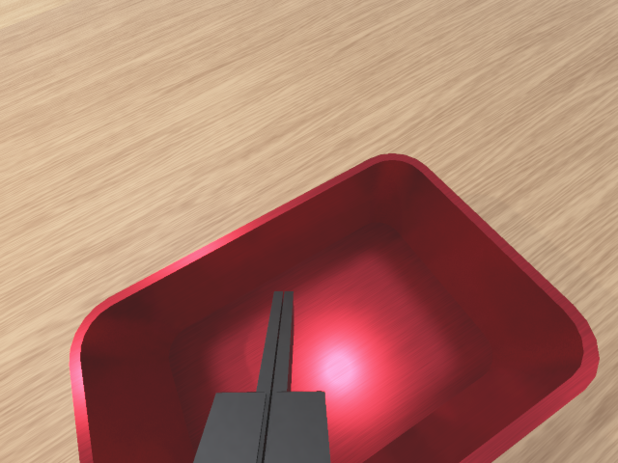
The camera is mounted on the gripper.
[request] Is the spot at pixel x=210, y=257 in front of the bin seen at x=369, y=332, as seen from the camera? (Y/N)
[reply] Y
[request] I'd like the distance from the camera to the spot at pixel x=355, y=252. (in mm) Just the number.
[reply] 216
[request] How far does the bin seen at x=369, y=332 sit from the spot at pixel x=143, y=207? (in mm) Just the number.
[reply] 231
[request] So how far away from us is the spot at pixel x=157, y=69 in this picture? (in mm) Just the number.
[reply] 368
